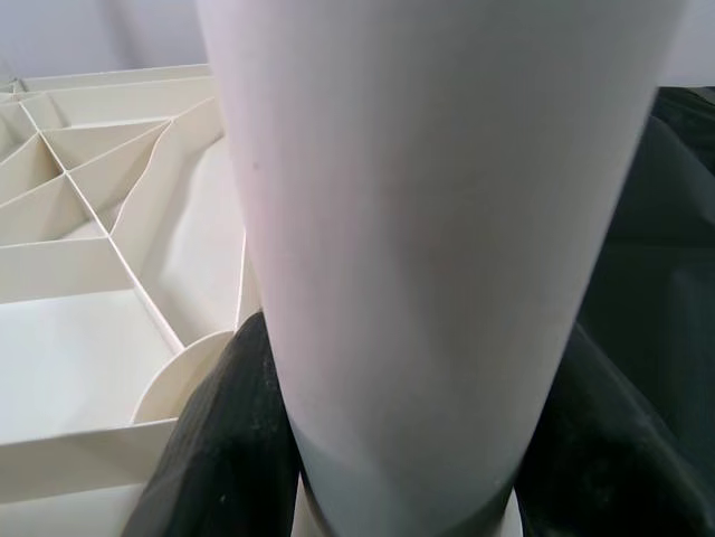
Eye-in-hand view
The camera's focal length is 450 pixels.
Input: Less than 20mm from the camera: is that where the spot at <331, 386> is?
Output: no
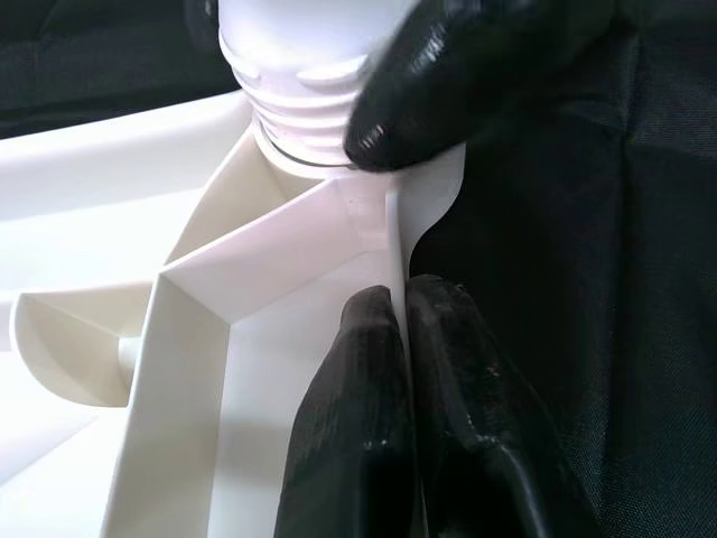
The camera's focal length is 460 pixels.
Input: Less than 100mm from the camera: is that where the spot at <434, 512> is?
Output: yes
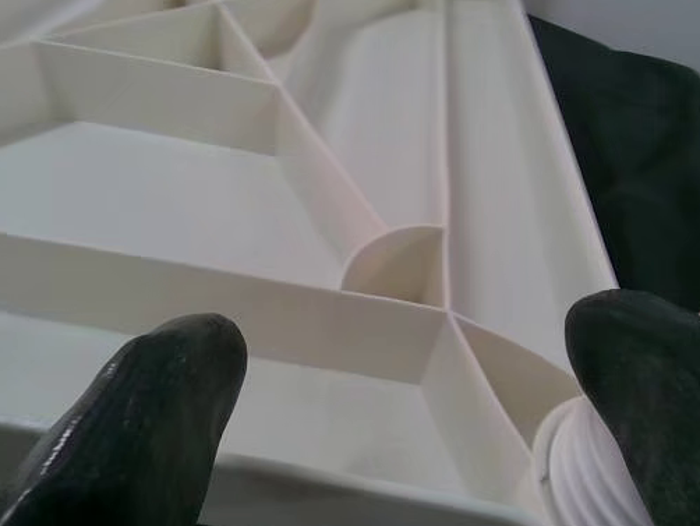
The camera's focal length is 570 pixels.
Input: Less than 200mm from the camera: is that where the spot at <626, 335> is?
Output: yes
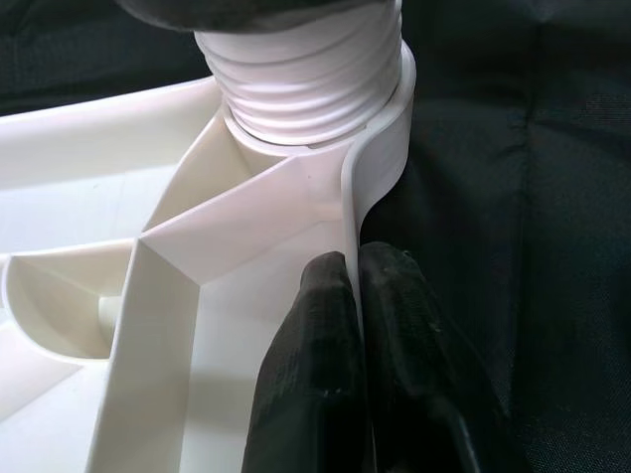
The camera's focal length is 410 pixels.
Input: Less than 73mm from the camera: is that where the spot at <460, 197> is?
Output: no
